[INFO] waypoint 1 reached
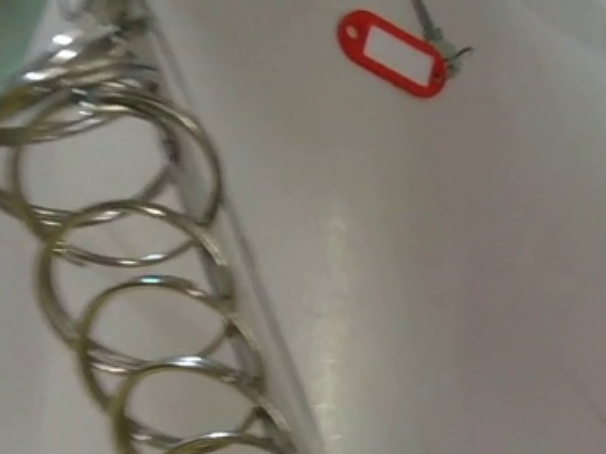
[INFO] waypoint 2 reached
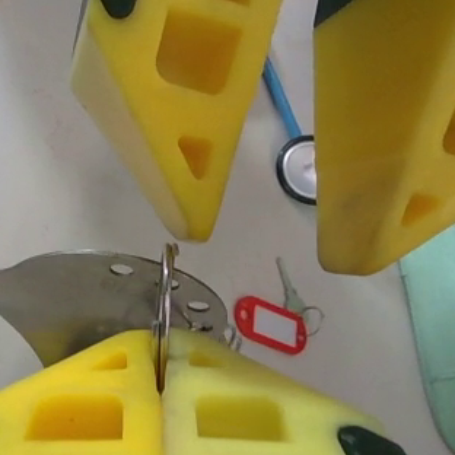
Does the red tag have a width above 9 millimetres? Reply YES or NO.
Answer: YES
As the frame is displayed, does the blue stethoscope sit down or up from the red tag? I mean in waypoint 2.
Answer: Up
